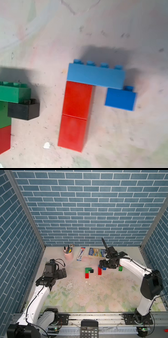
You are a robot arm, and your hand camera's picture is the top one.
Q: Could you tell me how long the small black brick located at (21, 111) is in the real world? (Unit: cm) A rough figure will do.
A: 4 cm
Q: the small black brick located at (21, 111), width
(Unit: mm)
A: 25 mm
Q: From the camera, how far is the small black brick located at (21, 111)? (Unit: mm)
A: 208 mm
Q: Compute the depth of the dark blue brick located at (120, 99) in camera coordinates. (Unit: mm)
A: 170 mm
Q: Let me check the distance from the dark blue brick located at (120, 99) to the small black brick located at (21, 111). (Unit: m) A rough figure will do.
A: 0.13 m
